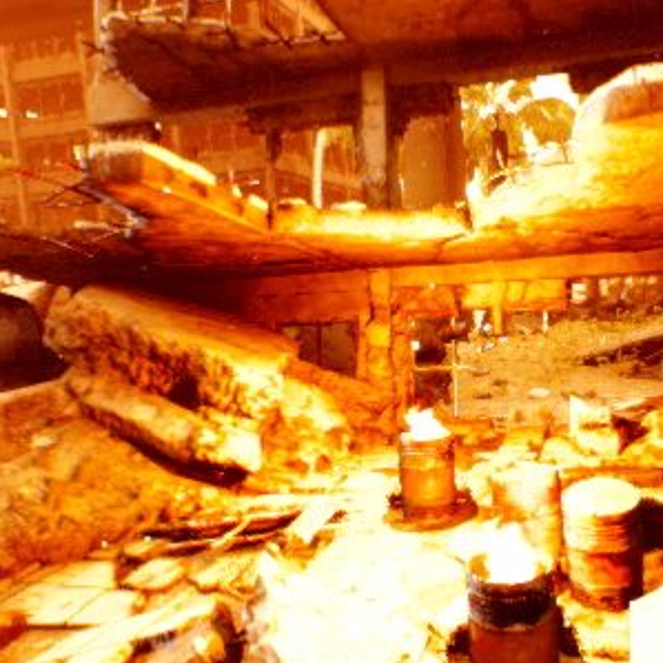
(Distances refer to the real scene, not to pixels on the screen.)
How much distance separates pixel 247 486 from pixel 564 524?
171 inches

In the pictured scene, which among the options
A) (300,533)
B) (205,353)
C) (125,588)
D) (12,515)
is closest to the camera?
(300,533)

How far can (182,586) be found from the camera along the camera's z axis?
6.38 meters

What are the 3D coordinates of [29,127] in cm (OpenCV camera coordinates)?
(-1596, -1112, 4283)

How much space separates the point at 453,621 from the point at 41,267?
8.14 meters

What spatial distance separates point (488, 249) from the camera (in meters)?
8.88

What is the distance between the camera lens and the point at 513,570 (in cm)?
448

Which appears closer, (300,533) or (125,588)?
(300,533)

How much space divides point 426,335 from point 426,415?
134 inches

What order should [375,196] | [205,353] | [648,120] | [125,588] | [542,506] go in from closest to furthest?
[648,120] → [542,506] → [125,588] → [205,353] → [375,196]

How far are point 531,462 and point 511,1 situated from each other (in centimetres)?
572

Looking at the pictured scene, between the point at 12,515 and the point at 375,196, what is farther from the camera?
the point at 375,196

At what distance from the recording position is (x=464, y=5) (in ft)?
29.1

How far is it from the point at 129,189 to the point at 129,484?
3.30 metres

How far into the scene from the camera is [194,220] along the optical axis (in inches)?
298

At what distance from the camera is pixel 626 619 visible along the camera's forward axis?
15.0ft

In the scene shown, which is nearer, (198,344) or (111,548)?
(111,548)

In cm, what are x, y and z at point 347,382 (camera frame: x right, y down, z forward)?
(29, 72, 987)

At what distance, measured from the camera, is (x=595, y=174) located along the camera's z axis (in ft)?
18.9

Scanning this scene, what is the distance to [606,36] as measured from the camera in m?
9.31

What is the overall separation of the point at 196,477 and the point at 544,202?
15.9 ft

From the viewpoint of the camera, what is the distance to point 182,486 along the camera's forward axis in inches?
320

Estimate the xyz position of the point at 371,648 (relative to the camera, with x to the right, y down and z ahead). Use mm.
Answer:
(252, 1799, 3992)
